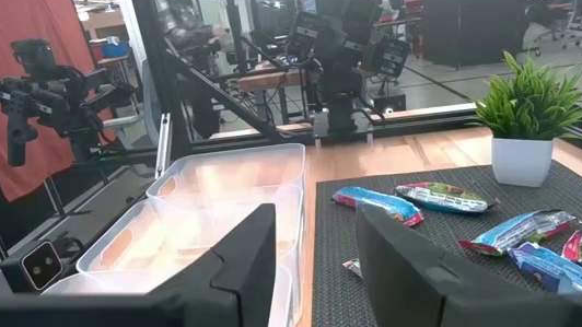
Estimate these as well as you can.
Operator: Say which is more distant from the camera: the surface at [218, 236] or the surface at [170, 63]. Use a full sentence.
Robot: Out of the surface at [218, 236] and the surface at [170, 63], the one further from the camera is the surface at [170, 63].
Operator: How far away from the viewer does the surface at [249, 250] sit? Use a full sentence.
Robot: Looking through the camera, the surface at [249, 250] is about 7.4 cm away.
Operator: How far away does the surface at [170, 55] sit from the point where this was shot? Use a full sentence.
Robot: From the lens, the surface at [170, 55] is about 74.3 cm away.
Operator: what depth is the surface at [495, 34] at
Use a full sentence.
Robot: In camera coordinates, the surface at [495, 34] has a depth of 396.2 cm.
